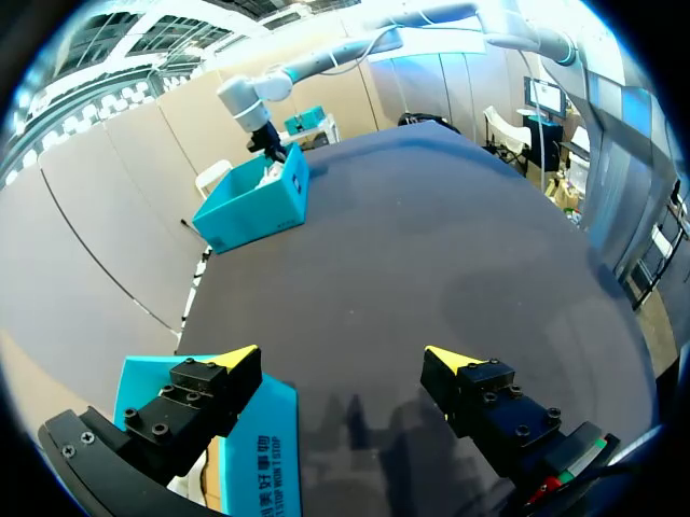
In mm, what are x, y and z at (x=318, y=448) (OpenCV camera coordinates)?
(-33, 244, 227)

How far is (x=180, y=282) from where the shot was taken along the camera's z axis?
163.2cm

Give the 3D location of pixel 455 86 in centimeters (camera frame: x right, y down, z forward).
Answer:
(111.3, -176.0, 154.3)

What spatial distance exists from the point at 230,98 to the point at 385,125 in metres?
2.053

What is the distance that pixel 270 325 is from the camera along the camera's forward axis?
39.0cm

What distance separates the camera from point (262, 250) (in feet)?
1.836

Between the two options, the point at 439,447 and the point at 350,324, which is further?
the point at 350,324

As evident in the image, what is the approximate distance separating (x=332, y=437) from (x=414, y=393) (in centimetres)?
12.2

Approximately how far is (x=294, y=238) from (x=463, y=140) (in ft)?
2.396

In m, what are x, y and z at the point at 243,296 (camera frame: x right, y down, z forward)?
(-0.220, 0.073, 0.465)

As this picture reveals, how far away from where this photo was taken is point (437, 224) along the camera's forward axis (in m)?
0.441

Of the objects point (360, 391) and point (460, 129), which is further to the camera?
point (460, 129)

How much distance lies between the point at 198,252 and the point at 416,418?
2394mm

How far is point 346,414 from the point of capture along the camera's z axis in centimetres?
25.4

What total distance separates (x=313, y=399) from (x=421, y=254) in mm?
302

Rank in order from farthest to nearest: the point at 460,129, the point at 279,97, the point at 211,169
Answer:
1. the point at 211,169
2. the point at 460,129
3. the point at 279,97

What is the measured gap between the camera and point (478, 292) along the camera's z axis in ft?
1.030

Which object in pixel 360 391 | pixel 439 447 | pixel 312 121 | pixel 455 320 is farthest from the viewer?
pixel 312 121

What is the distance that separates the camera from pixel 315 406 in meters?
0.271

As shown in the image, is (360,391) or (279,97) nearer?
(360,391)

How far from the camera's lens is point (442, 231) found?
0.424 metres

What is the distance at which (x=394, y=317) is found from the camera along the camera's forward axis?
13.20 inches

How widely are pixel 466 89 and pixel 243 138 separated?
8.306ft
